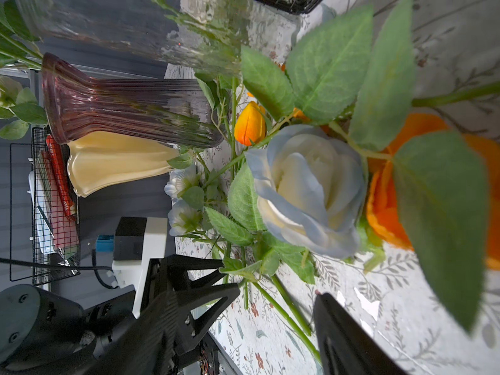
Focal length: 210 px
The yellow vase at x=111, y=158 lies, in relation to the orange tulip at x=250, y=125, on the left side of it in the image.
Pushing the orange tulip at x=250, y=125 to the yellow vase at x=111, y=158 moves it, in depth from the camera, farther
